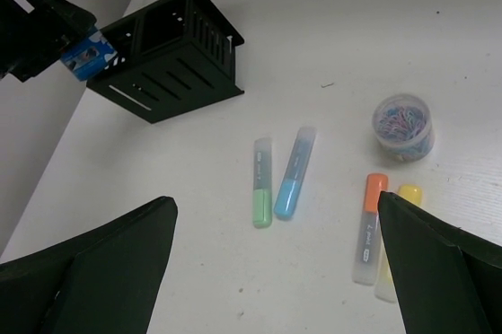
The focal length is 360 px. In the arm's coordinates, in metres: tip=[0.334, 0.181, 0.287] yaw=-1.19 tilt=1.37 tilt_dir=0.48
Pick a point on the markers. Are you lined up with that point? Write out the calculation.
Markers: at (295, 172)
Going straight down, the gripper lands at: (393, 279)
Offset right in the picture ≈ -0.099 m
Offset up in the picture ≈ 0.130 m
Picture right, in the arm's axes = (cos(yaw), sin(yaw)) = (cos(-1.19), sin(-1.19)) = (0.372, -0.928)
Picture up, in the arm's axes = (-sin(yaw), cos(yaw)) = (0.928, 0.372)
Move = offset right * picture right + offset up * picture up = -0.099 * (0.372, -0.928) + 0.130 * (0.928, 0.372) = (0.084, 0.140) m
Goal = tip + move = (0.334, 0.181) + (0.084, 0.140) = (0.418, 0.321) m
Length of the move = sqrt(0.084^2 + 0.140^2) = 0.163 m
Lined up (within 0.02 m)? 0.163 >= 0.02, so no
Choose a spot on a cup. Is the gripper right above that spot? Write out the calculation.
Cup: at (403, 127)
Going straight down, the gripper lands at: (393, 279)
Offset right in the picture ≈ 0.039 m
Offset up in the picture ≈ 0.141 m
Picture right, in the arm's axes = (cos(yaw), sin(yaw)) = (cos(-1.19), sin(-1.19)) = (0.372, -0.928)
Picture up, in the arm's axes = (-sin(yaw), cos(yaw)) = (0.928, 0.372)
Move = offset right * picture right + offset up * picture up = 0.039 * (0.372, -0.928) + 0.141 * (0.928, 0.372) = (0.145, 0.016) m
Goal = tip + move = (0.334, 0.181) + (0.145, 0.016) = (0.479, 0.197) m
Length of the move = sqrt(0.145^2 + 0.016^2) = 0.146 m
Lined up (within 0.02 m)? 0.146 >= 0.02, so no
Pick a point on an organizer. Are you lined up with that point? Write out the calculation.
Organizer: at (180, 59)
Going straight down, the gripper lands at: (393, 279)
Offset right in the picture ≈ -0.218 m
Offset up in the picture ≈ 0.276 m
Picture right, in the arm's axes = (cos(yaw), sin(yaw)) = (cos(-1.19), sin(-1.19)) = (0.372, -0.928)
Picture up, in the arm's axes = (-sin(yaw), cos(yaw)) = (0.928, 0.372)
Move = offset right * picture right + offset up * picture up = -0.218 * (0.372, -0.928) + 0.276 * (0.928, 0.372) = (0.175, 0.305) m
Goal = tip + move = (0.334, 0.181) + (0.175, 0.305) = (0.509, 0.486) m
Length of the move = sqrt(0.175^2 + 0.305^2) = 0.352 m
Lined up (within 0.02 m)? 0.352 >= 0.02, so no
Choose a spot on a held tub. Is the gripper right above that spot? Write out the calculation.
Held tub: at (87, 56)
Going straight down, the gripper lands at: (393, 279)
Offset right in the picture ≈ -0.322 m
Offset up in the picture ≈ 0.277 m
Picture right, in the arm's axes = (cos(yaw), sin(yaw)) = (cos(-1.19), sin(-1.19)) = (0.372, -0.928)
Picture up, in the arm's axes = (-sin(yaw), cos(yaw)) = (0.928, 0.372)
Move = offset right * picture right + offset up * picture up = -0.322 * (0.372, -0.928) + 0.277 * (0.928, 0.372) = (0.137, 0.402) m
Goal = tip + move = (0.334, 0.181) + (0.137, 0.402) = (0.471, 0.583) m
Length of the move = sqrt(0.137^2 + 0.402^2) = 0.425 m
Lined up (within 0.02 m)? 0.425 >= 0.02, so no
